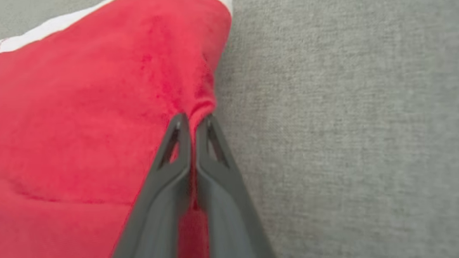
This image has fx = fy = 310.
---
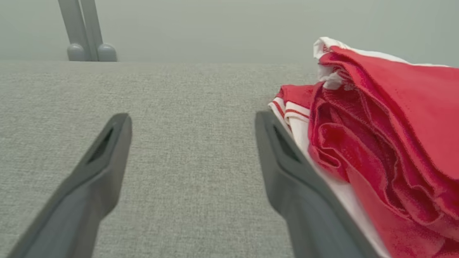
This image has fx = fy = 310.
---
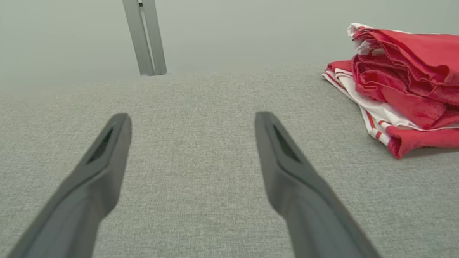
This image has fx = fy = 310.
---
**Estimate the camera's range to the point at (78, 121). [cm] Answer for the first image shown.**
12.7

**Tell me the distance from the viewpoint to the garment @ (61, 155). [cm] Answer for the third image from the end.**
12.6

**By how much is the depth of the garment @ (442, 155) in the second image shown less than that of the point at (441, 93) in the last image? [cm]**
12.9

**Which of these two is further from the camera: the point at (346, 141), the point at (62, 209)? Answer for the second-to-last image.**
point at (346, 141)

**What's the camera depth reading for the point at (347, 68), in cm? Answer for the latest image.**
42.2

